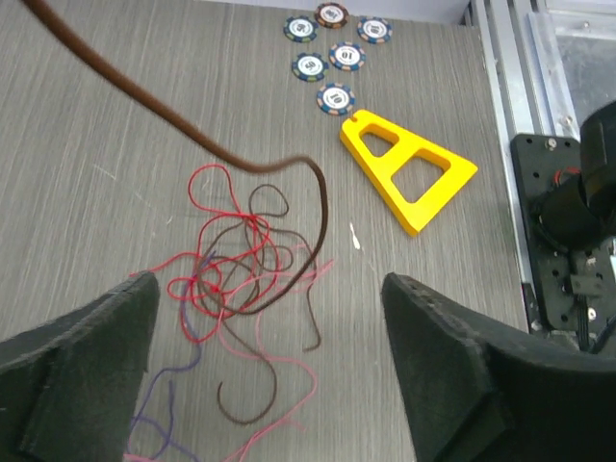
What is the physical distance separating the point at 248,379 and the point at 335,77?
0.321m

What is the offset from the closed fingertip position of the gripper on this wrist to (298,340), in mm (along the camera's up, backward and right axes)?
(-71, -192, 4)

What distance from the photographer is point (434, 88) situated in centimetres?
46.3

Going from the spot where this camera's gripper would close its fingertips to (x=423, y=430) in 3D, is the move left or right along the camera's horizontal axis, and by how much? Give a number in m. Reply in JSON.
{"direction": "right", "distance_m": 0.043}

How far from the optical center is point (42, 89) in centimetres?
40.7

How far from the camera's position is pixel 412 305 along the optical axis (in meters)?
0.122

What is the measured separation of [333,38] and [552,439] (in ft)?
1.581

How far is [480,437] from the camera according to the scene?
0.274ft

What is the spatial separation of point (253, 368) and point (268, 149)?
0.674 feet

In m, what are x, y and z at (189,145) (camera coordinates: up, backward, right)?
(0.083, -0.400, -0.117)

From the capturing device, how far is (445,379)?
99mm

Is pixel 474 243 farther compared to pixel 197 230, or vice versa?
pixel 474 243

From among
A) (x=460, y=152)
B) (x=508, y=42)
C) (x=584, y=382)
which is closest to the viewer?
(x=584, y=382)

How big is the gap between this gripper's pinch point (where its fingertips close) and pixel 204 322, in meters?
0.210

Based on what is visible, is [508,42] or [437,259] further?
[508,42]

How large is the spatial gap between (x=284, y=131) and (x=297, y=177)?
0.055 m

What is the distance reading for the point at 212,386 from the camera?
31.9 cm

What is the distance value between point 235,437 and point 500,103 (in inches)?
16.70

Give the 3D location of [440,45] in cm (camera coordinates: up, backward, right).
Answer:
(21.5, -48.9, 15.3)

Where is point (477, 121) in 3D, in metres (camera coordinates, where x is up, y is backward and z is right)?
(0.116, -0.451, 0.180)

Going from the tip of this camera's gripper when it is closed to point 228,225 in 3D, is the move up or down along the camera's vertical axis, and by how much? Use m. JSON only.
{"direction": "up", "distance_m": 0.023}

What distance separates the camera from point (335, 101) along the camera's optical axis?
17.20 inches

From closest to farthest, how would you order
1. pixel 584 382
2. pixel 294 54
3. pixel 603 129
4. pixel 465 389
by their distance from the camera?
pixel 584 382 → pixel 465 389 → pixel 603 129 → pixel 294 54

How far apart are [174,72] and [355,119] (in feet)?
0.649

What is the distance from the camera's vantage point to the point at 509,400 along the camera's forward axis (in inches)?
2.89

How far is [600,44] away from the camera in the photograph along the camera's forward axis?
0.510 meters

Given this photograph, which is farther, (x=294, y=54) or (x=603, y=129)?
(x=294, y=54)
